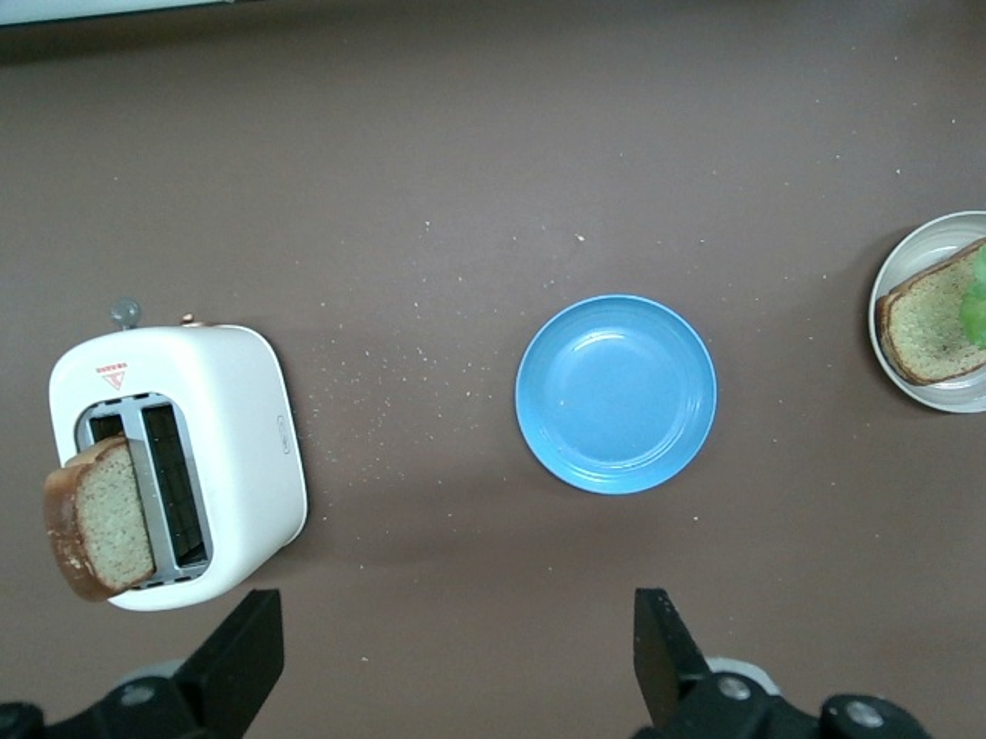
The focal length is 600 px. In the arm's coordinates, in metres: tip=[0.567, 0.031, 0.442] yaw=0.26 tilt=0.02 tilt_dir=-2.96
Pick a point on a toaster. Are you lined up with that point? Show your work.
Toaster: at (193, 391)
Spot straight below the gripper: (498, 399)
Offset right in the image ≈ -0.230 m
Offset up in the image ≈ 0.031 m
Image right, in the arm's axes = (cos(yaw), sin(yaw)) = (cos(0.26), sin(0.26)) = (0.966, 0.257)
Image up, in the arm's axes = (-sin(yaw), cos(yaw)) = (-0.257, 0.966)
Move = offset right * image right + offset up * image up = -0.230 * (0.966, 0.257) + 0.031 * (-0.257, 0.966) = (-0.230, -0.029) m
New position = tip + move = (0.567, 0.031) + (-0.230, -0.029) = (0.337, 0.002) m
Length of the move = sqrt((-0.230)^2 + (-0.029)^2) = 0.232 m
Lined up (within 0.02 m)? 0.232 >= 0.02, so no
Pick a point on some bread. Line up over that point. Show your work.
Bread: at (94, 508)
Spot straight below the gripper: (498, 399)
Offset right in the image ≈ -0.278 m
Offset up in the image ≈ -0.045 m
Image right, in the arm's axes = (cos(yaw), sin(yaw)) = (cos(0.26), sin(0.26)) = (0.966, 0.257)
Image up, in the arm's axes = (-sin(yaw), cos(yaw)) = (-0.257, 0.966)
Move = offset right * image right + offset up * image up = -0.278 * (0.966, 0.257) + (-0.045) * (-0.257, 0.966) = (-0.257, -0.115) m
New position = tip + move = (0.567, 0.031) + (-0.257, -0.115) = (0.310, -0.084) m
Length of the move = sqrt((-0.257)^2 + (-0.115)^2) = 0.282 m
Lined up before moving (within 0.02 m)? 0.282 >= 0.02, so no
